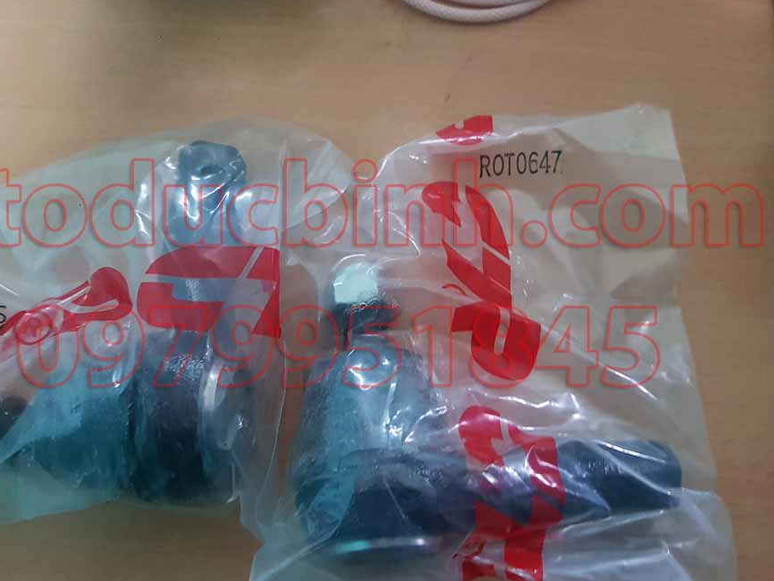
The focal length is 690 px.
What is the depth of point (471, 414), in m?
0.179
